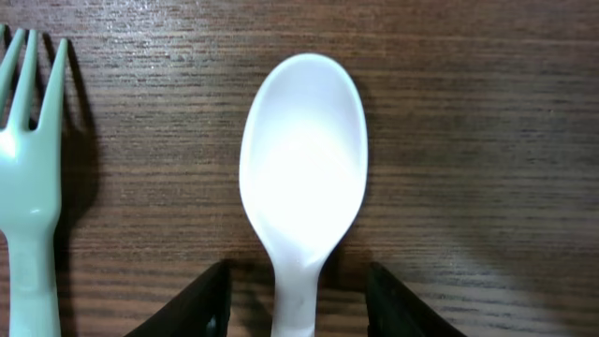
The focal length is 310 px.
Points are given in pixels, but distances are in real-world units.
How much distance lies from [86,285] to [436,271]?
4.45 inches

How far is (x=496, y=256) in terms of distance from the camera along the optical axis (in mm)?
95

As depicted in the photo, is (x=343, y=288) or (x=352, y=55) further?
(x=343, y=288)

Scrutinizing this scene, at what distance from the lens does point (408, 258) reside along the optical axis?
95 millimetres

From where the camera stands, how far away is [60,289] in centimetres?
9.8

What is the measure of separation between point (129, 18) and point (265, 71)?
3.6 cm

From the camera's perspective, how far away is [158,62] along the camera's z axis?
78 mm

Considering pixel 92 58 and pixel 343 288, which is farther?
pixel 343 288

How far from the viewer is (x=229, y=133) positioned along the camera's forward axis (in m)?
0.083

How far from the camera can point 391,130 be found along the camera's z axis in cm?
8.3

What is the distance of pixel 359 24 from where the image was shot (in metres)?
0.075

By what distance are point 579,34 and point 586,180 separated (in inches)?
1.62

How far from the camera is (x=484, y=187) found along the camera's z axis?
0.289ft

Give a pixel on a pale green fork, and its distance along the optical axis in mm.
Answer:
(33, 188), 79 mm

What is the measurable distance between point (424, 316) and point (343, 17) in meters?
0.070

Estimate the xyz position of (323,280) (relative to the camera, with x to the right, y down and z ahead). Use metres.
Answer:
(0.007, 0.036, 0.097)

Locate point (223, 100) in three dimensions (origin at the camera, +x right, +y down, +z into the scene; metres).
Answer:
(-0.020, -0.018, 0.081)
